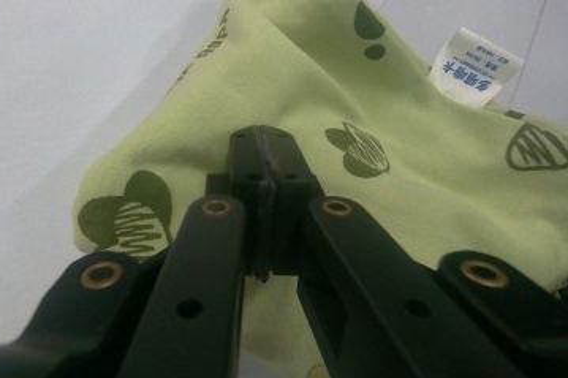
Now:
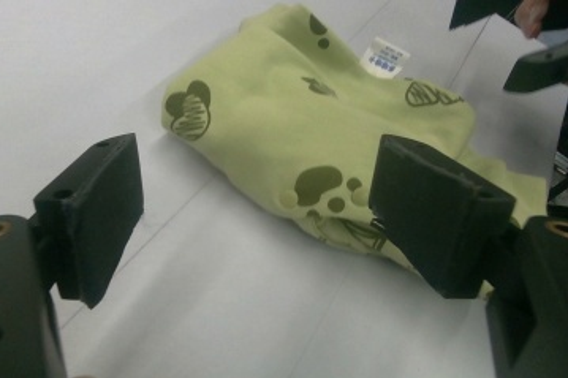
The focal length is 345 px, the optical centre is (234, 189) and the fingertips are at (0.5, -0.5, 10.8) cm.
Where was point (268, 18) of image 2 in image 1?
[275, 3]
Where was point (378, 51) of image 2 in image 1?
[463, 53]
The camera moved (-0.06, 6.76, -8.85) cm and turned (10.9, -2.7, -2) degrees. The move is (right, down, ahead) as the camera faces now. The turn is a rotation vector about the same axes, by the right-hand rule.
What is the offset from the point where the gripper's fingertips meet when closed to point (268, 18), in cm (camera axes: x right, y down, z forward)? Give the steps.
Same point in image 1: (275, 3)
Lens distortion: small
Corrected for the turn = (275, 3) rotated by (-10.9, 2.7, 2) degrees = (293, 81)
Disparity in y = 81 − 18 = 63 px
Pixels from centre = 81 − 189 = -108 px
Depth = (focal length × move down − pixels from centre × move ahead) / disparity = (345 × 6.76 − (-108) × (-8.85)) / 63 = (2332.2 − 955.8) / 63 = 1376.4 / 63 = 21.8 cm
Right of the camera ≈ 2.2 cm
Down from the camera ≈ -11.0 cm
Offset = (right, down, depth) − fingertips = (2.2, -11.0, 21.8) − (0.5, -0.5, 10.8) = (1.7, -10.5, 11.0) cm
Is that point where the fingertips would close? no
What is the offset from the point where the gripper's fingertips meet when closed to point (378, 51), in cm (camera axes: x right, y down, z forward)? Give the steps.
Same point in image 1: (463, 53)
Lens distortion: small
Corrected for the turn = (463, 53) rotated by (-10.9, 2.7, 2) degrees = (478, 129)
Disparity in x = 478 − 378 = 100 px
Pixels from centre = 478 − 234 = 244 px
Depth = (focal length × move right − pixels from centre × move ahead) / disparity = (345 × (-0.06) − 244 × (-8.85)) / 100 = (-20.7 − (-2159.4)) / 100 = 2138.7 / 100 = 21.4 cm
Right of the camera ≈ 9.1 cm
Down from the camera ≈ -8.7 cm
Offset = (right, down, depth) − fingertips = (9.1, -8.7, 21.4) − (0.5, -0.5, 10.8) = (8.6, -8.2, 10.6) cm
Is that point where the fingertips would close? no
